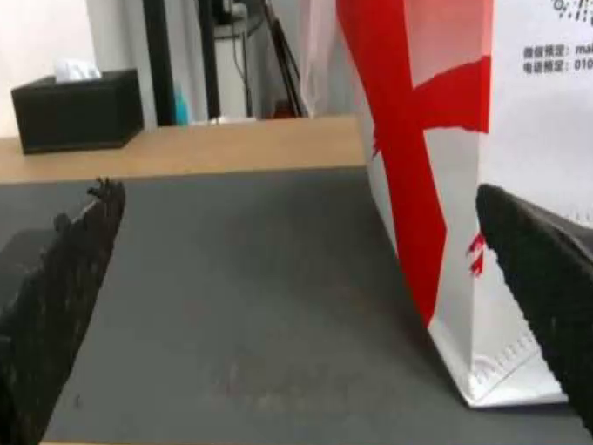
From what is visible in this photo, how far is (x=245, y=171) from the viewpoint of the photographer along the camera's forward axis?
0.616 m

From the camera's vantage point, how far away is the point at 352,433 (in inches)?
10.63

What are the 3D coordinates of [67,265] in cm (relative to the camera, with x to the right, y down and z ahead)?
(-4.9, 0.7, 8.7)

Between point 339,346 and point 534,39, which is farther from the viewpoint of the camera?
point 339,346

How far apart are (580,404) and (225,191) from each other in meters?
0.503

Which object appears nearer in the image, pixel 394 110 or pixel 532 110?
pixel 532 110

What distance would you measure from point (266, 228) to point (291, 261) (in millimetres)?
66

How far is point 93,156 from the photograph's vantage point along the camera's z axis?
28.92 inches

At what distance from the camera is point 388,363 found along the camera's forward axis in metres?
0.312

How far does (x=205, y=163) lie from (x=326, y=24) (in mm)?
407

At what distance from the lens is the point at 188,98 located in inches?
53.81

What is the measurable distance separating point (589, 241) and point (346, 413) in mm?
209

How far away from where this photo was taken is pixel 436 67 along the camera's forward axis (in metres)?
0.245

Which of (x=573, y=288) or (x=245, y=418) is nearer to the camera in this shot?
(x=573, y=288)

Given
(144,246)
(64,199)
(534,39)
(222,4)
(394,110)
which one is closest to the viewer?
(534,39)

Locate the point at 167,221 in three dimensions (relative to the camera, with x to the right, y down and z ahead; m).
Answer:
(-0.157, -0.001, 0.504)

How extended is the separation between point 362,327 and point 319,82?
14.8 cm

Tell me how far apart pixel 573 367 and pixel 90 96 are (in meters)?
0.792

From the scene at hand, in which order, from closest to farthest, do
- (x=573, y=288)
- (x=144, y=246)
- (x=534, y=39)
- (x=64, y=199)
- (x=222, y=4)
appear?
1. (x=573, y=288)
2. (x=534, y=39)
3. (x=144, y=246)
4. (x=64, y=199)
5. (x=222, y=4)

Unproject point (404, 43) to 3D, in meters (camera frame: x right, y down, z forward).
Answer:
(0.065, -0.081, 0.258)

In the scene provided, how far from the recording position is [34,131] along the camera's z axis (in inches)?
29.71

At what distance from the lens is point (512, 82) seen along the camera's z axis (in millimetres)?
227

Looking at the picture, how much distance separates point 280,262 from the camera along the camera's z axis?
0.421m
